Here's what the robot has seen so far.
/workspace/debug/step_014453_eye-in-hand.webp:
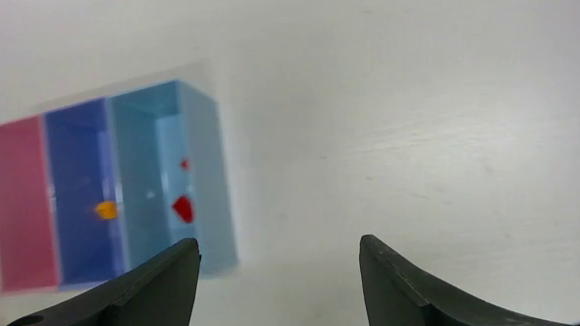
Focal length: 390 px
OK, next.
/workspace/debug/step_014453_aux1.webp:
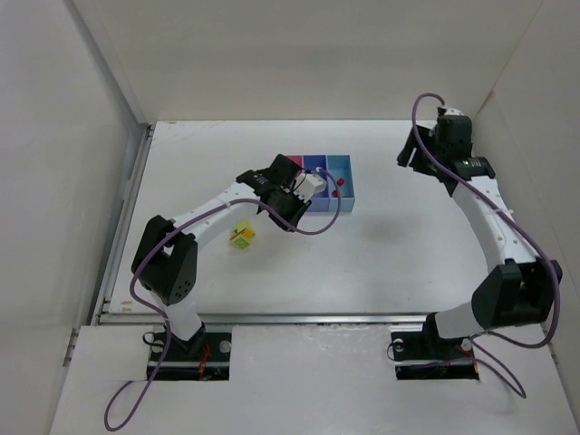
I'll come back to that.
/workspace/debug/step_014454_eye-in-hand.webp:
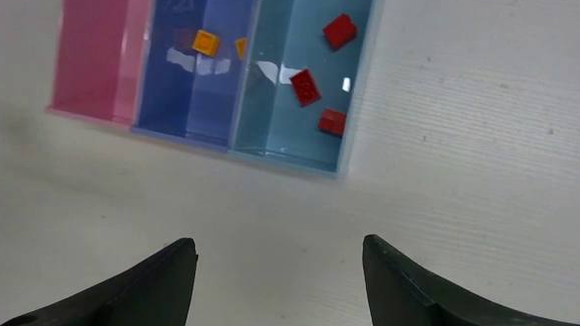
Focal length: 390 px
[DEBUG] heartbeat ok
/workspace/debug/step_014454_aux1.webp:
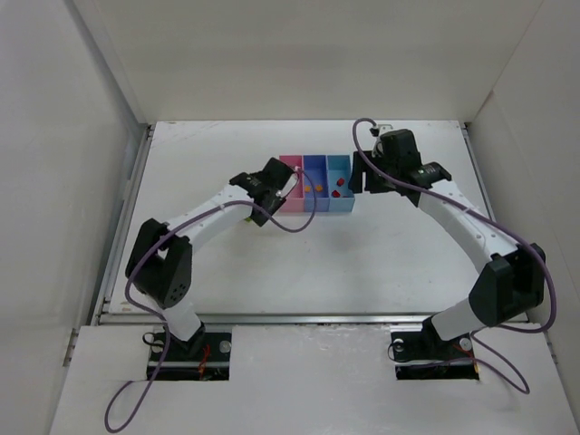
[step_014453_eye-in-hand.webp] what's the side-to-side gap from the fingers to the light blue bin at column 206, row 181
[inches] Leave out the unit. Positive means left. 2.8
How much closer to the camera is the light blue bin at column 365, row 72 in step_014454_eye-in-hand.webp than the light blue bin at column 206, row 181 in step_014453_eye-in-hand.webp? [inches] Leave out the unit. 2.4
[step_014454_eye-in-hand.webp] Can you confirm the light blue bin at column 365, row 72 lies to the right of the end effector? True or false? true
